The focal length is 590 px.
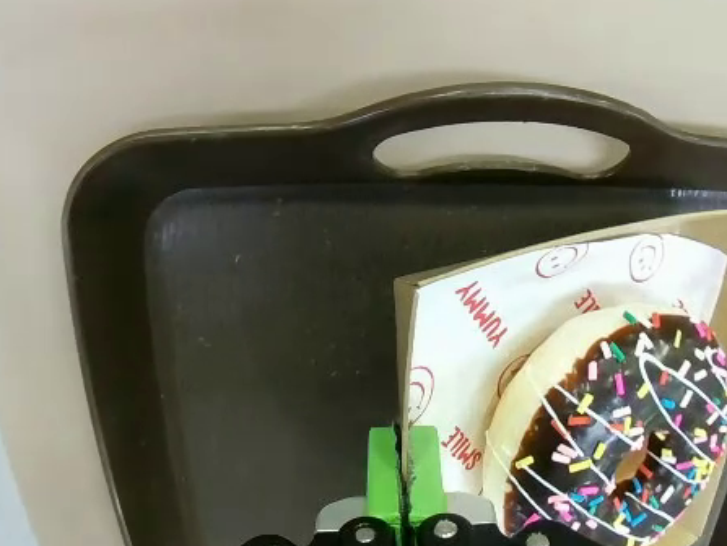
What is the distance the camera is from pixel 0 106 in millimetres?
194

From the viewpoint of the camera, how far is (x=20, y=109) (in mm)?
194

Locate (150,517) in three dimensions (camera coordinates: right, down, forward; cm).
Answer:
(-8.8, 9.9, 21.6)

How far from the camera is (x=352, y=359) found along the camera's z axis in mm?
213

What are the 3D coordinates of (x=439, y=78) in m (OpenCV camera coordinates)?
(0.026, -0.066, 0.192)

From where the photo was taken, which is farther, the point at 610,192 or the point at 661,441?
the point at 610,192

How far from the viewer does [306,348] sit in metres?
0.21

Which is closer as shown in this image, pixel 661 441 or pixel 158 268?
pixel 661 441

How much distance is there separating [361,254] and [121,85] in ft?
0.35

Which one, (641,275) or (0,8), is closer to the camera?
(641,275)

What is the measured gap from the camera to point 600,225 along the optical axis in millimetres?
201

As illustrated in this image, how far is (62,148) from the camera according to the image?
0.649 ft

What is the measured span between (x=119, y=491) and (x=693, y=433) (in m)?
0.21

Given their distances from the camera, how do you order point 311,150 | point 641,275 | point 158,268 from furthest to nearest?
point 158,268
point 311,150
point 641,275

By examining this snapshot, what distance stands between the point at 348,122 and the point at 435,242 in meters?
0.05

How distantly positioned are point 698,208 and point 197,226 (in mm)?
187

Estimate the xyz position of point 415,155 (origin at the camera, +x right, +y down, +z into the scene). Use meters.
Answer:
(0.017, -0.040, 0.196)

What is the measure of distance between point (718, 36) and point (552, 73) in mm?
73

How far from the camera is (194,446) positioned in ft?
0.72

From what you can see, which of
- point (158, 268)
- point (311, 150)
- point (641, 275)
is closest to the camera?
point (641, 275)

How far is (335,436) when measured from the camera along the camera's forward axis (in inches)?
8.66

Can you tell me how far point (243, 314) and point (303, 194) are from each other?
0.160ft

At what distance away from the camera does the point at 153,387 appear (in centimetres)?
21.4
